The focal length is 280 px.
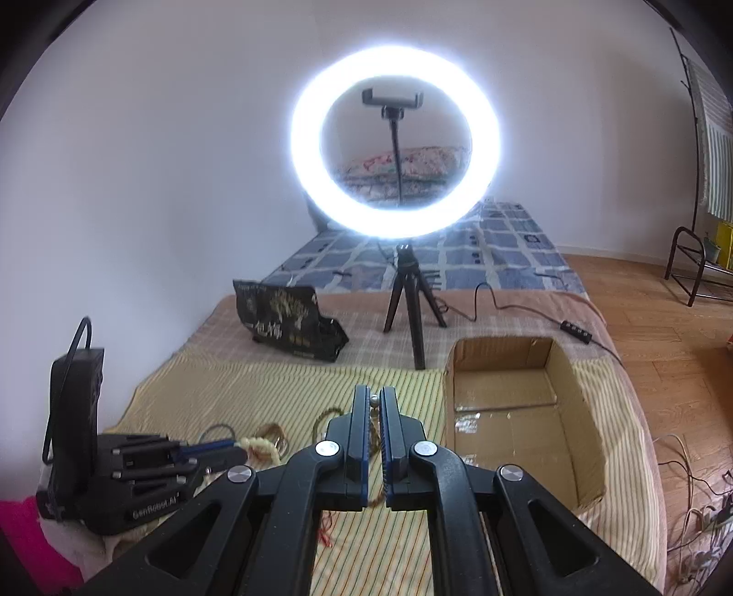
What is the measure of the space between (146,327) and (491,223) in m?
1.276

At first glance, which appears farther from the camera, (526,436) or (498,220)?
(498,220)

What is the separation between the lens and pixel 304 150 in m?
0.301

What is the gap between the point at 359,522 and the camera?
257 millimetres

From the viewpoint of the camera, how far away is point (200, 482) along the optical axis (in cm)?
14.1

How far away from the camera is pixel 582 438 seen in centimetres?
24.1

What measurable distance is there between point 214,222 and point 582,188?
71.78 inches

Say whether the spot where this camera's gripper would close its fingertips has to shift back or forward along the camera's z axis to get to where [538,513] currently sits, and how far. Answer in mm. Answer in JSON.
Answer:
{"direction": "back", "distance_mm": 81}

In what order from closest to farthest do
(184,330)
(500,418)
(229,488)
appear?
(229,488)
(500,418)
(184,330)

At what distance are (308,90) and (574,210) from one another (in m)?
1.685

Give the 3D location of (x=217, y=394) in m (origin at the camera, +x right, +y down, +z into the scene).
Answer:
(-0.283, 0.141, 0.463)

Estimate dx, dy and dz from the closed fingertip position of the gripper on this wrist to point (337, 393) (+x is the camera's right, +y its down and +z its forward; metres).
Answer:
(-0.049, 0.080, 0.301)

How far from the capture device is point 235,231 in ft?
2.627

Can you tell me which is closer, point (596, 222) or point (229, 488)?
point (229, 488)

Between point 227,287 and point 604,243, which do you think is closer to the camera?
point 227,287

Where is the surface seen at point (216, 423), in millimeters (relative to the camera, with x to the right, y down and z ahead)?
(-256, 177, 403)

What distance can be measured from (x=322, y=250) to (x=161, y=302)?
656 millimetres

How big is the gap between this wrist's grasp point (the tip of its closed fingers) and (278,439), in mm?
281

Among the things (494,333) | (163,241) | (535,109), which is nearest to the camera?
(494,333)

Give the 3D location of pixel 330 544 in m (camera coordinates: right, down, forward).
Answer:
(-0.042, 0.249, 0.237)

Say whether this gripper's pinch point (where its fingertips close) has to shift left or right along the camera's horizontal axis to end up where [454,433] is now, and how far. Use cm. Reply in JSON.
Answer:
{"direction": "right", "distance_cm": 10.7}

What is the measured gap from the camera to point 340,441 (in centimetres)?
8.6

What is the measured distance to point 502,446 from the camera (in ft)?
0.973

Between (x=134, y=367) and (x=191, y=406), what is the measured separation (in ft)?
0.740

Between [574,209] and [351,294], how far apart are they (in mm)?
1506

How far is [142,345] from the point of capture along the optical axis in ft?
1.672

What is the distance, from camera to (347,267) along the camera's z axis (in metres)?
0.866
